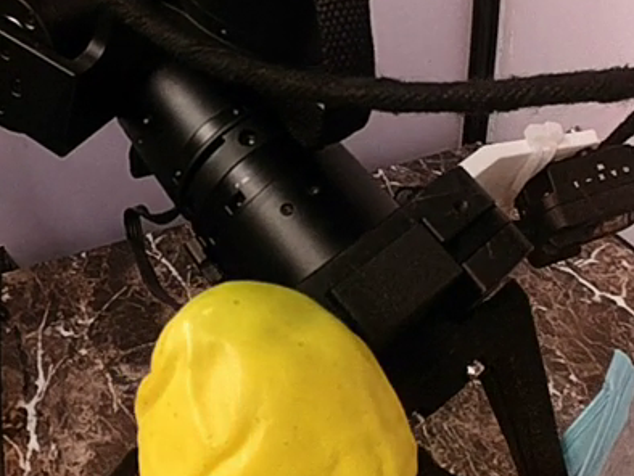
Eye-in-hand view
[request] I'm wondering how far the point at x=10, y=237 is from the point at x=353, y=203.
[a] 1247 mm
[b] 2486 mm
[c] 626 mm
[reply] [c] 626 mm
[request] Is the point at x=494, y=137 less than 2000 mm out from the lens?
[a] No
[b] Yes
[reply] [b] Yes
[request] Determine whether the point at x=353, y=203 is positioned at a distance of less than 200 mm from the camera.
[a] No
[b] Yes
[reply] [b] Yes
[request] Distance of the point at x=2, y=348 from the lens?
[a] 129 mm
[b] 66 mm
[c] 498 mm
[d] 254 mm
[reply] [c] 498 mm
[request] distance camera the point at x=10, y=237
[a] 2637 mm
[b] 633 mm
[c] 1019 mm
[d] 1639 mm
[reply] [b] 633 mm
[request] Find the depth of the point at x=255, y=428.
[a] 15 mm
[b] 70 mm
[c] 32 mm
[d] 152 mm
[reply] [b] 70 mm
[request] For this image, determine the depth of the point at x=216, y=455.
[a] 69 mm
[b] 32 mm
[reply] [a] 69 mm
